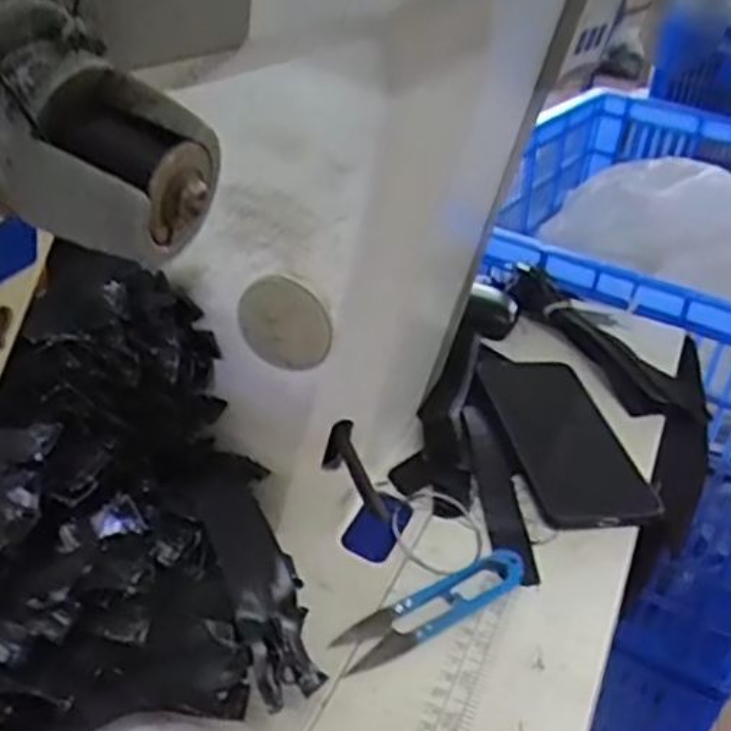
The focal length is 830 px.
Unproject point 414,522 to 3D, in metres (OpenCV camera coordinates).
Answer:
(0.029, 0.093, 0.493)

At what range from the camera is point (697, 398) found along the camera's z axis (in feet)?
2.139

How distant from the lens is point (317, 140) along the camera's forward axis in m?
0.324

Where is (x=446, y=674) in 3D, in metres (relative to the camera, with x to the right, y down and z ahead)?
(0.040, 0.151, 0.409)

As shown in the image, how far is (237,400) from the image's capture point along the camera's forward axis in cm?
42.2

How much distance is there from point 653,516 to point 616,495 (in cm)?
2.6

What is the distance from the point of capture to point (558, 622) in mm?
439

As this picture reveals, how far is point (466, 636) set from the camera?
0.428m

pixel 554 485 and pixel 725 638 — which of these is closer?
pixel 554 485

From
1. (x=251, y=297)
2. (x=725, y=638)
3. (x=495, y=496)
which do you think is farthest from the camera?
(x=725, y=638)

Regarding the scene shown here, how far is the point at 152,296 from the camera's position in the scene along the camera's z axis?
384mm

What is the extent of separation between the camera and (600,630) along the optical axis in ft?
1.424

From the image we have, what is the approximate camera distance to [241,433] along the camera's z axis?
1.424 feet

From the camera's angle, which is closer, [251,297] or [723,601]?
[251,297]

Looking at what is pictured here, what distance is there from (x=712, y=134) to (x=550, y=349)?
3.400ft

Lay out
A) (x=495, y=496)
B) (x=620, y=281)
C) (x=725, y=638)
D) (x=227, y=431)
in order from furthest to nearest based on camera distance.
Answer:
(x=725, y=638), (x=620, y=281), (x=495, y=496), (x=227, y=431)

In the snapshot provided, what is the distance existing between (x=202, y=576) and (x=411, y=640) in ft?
0.398

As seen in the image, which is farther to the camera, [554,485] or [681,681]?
[681,681]

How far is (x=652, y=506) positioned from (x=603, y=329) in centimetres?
23.8

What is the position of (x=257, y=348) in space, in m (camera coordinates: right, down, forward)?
(-0.051, -0.008, 0.393)

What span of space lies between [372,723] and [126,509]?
0.153m

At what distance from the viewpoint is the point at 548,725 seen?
1.281 feet

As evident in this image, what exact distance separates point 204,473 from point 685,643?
2.247ft
